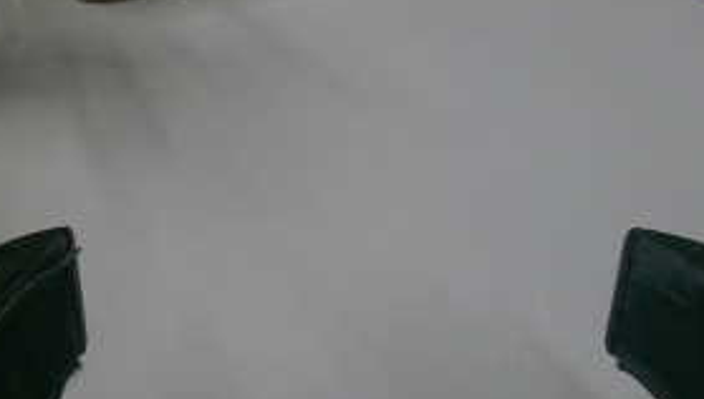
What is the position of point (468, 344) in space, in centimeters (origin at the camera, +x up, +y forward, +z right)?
(-4.5, 17.2, 3.5)

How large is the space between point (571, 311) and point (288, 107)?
0.527 feet

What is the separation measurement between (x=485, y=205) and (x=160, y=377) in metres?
0.14

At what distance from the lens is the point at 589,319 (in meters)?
0.18

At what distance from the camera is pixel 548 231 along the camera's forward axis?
0.21 m

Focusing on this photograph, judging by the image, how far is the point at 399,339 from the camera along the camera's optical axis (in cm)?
17.2

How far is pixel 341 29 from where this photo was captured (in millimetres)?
349

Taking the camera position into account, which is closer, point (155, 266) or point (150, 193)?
point (155, 266)

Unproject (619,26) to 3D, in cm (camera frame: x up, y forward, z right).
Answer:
(10.6, 35.6, 16.3)

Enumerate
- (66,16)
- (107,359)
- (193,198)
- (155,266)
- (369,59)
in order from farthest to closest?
1. (66,16)
2. (369,59)
3. (193,198)
4. (155,266)
5. (107,359)

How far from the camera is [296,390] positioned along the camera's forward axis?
157 millimetres

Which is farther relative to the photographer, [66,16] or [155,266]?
[66,16]

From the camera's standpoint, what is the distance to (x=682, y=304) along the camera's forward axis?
80 mm

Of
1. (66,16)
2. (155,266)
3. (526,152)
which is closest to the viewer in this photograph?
(155,266)

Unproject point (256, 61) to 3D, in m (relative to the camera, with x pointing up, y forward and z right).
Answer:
(0.079, 0.314, -0.056)

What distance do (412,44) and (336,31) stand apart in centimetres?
4.9

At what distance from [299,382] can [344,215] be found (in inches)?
2.93

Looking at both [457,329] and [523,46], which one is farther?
[523,46]

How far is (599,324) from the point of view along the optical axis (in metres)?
0.18

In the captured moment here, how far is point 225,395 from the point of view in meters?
0.15

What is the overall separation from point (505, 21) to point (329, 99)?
0.15m

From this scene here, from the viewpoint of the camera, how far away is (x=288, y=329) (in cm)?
17.3

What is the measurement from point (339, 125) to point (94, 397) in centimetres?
16.2
